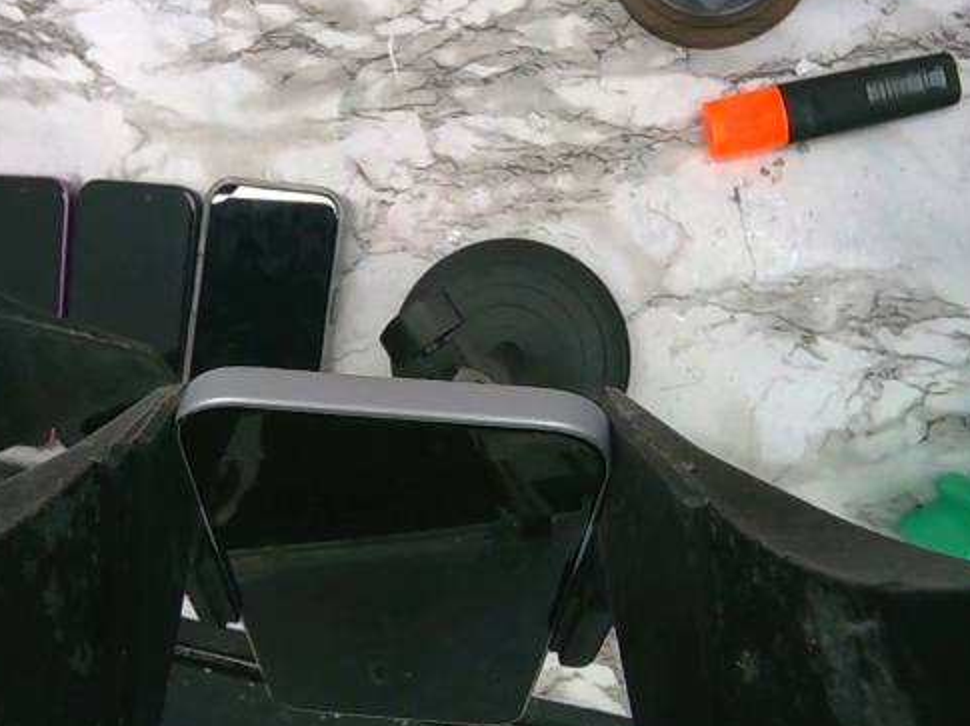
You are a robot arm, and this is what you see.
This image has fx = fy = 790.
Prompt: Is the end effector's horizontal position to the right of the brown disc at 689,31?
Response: nope

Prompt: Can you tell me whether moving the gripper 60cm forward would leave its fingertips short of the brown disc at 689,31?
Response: nope

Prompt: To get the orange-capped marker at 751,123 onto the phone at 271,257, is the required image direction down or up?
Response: down

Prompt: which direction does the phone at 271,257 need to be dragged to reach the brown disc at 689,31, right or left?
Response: right

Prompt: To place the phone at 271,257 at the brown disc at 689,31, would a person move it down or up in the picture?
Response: up

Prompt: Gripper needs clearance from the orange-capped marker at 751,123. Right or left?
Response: left

